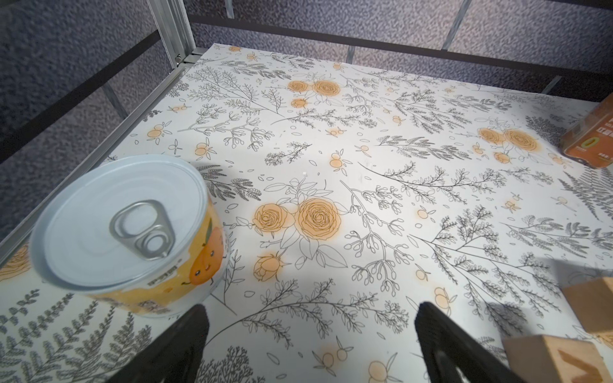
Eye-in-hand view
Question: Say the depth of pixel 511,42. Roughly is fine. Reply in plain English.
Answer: Depth: 13 in.

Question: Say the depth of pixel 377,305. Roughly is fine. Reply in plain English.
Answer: Depth: 6 in.

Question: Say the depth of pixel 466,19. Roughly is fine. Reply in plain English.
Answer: Depth: 13 in.

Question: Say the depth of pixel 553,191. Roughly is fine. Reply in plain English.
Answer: Depth: 9 in.

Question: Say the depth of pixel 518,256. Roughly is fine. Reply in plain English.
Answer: Depth: 7 in.

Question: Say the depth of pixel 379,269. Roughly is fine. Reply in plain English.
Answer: Depth: 7 in.

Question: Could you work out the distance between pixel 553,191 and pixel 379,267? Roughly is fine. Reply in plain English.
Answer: I get 9 in.

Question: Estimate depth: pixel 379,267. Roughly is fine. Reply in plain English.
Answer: Maybe 7 in.

